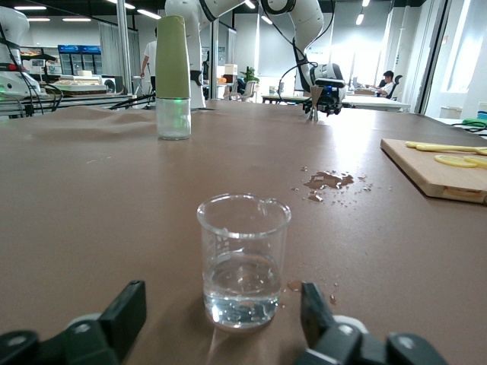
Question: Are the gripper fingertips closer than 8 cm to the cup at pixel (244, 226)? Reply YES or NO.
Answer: YES

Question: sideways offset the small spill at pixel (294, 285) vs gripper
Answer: About 1.7 in to the right, I think.

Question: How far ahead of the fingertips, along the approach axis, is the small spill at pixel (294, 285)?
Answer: The small spill at pixel (294, 285) is 1.0 in ahead.

